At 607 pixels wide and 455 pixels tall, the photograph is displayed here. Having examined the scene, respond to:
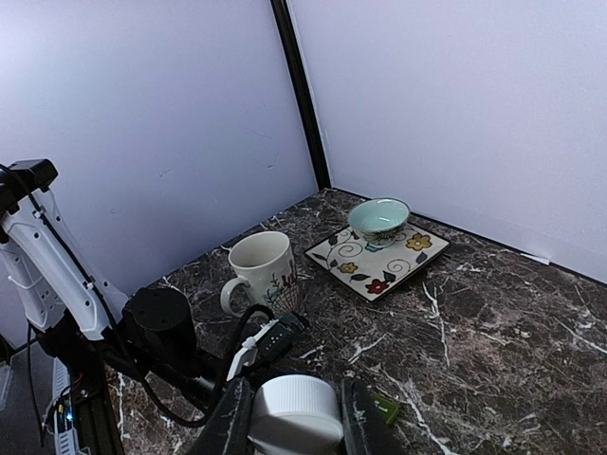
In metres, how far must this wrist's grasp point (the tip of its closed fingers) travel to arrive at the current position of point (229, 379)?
0.232

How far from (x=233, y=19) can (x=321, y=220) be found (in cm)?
55.0

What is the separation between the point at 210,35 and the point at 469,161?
0.640 meters

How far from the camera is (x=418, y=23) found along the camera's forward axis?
18.98 inches

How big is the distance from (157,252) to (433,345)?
0.641 metres

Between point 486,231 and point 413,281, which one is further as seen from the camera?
point 486,231

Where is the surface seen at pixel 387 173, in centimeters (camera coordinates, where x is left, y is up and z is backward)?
(-22.1, 13.0, -74.9)

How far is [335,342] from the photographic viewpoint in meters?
0.453

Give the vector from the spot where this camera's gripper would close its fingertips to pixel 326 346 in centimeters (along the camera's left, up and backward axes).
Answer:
(-4.6, -12.0, -35.7)

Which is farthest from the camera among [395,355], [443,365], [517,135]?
[517,135]

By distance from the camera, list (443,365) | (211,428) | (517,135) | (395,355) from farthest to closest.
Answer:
(517,135) > (395,355) > (443,365) > (211,428)

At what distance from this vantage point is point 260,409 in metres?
0.077

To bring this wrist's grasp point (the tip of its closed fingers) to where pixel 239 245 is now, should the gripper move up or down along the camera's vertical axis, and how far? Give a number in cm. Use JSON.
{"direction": "up", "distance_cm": 2.5}

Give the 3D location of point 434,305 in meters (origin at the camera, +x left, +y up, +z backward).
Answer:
(-0.216, -0.119, -0.460)

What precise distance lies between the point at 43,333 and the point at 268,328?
0.406 meters

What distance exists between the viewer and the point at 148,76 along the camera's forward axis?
61.9 cm

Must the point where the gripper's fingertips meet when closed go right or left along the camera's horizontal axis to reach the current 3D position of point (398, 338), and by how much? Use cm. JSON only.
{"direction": "right", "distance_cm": 14.7}

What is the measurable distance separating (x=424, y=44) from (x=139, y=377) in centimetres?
68.0

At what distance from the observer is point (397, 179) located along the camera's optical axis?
729mm

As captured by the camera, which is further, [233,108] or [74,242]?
[233,108]

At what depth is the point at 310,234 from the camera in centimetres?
73.0

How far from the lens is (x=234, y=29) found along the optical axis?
0.693 m

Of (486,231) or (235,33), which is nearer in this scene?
(486,231)

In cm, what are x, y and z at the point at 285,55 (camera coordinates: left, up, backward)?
(2.6, 46.7, -79.4)

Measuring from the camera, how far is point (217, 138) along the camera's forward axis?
76.1 centimetres

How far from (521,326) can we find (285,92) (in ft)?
2.522

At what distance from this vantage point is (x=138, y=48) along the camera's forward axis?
58.5cm
